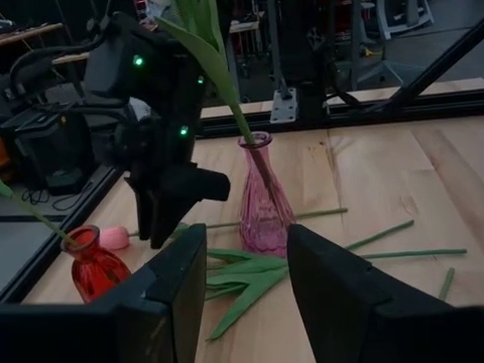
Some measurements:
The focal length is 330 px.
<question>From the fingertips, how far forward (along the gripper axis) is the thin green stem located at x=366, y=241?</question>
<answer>about 23.6 centimetres</answer>
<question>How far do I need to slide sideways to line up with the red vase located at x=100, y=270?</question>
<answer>13.0 centimetres left</answer>
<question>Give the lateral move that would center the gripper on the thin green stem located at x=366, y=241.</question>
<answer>15.7 centimetres right</answer>
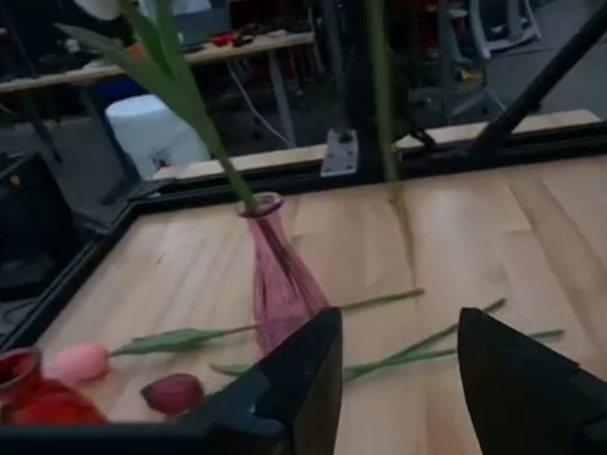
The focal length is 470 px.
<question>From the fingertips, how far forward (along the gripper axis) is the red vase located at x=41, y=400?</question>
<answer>about 14.5 centimetres</answer>
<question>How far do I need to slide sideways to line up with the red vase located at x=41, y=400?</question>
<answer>21.5 centimetres left</answer>
